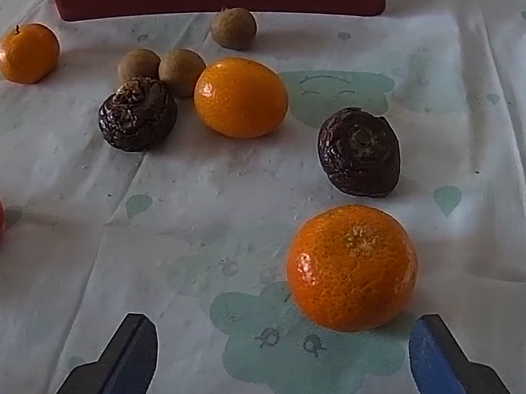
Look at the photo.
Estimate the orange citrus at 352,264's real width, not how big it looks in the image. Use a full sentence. The orange citrus at 352,264 has a width of 40 mm.
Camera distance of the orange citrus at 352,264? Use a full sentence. The distance between the camera and the orange citrus at 352,264 comes out to 129 mm.
